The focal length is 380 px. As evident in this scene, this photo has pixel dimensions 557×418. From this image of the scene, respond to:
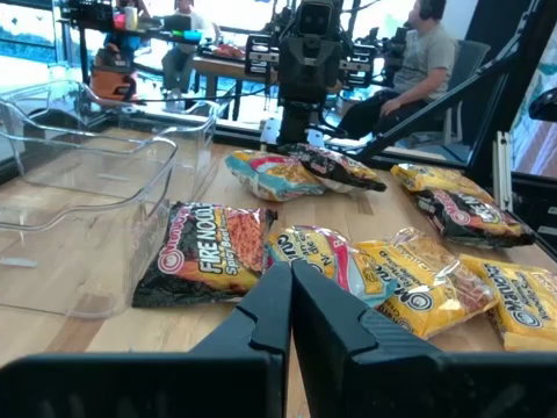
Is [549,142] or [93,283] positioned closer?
[93,283]

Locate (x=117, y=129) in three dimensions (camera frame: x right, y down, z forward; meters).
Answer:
(-0.332, -0.164, 0.756)

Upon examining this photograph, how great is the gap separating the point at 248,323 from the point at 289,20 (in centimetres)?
59.9

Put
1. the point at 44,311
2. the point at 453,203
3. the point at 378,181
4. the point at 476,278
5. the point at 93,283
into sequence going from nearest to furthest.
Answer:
the point at 44,311, the point at 93,283, the point at 476,278, the point at 453,203, the point at 378,181

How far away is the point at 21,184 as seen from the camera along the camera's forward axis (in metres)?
0.48

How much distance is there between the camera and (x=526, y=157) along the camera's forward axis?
2.97 m

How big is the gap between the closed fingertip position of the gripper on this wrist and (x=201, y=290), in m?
0.23

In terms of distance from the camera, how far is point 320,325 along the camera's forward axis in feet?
0.24

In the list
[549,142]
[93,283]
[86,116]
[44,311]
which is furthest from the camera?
[549,142]

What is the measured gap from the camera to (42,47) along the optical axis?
12.896ft

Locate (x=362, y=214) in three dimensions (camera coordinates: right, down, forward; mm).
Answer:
(123, 8, 561)

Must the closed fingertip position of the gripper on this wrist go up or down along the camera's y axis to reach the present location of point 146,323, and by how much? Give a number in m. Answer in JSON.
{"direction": "down", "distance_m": 0.074}

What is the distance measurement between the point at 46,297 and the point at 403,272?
33.1 centimetres

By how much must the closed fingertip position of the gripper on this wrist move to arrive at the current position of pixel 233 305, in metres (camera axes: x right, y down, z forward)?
(-0.043, 0.067, 0.225)

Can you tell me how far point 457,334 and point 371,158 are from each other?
481 mm

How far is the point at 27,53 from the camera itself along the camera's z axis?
397.4 centimetres

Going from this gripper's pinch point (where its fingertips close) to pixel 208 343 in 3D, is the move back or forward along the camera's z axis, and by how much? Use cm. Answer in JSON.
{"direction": "back", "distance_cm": 4.9}

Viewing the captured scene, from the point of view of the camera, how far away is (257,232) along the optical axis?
365 mm

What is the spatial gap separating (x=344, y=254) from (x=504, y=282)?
17.6cm

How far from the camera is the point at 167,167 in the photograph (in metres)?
0.33

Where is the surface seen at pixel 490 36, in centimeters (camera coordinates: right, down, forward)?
(176.8, -144.3, 324.8)

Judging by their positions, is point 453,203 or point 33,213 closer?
point 33,213

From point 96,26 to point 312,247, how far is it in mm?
3863

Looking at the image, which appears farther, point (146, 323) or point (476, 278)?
point (476, 278)

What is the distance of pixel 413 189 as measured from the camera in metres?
0.63

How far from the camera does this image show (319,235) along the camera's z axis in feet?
1.23
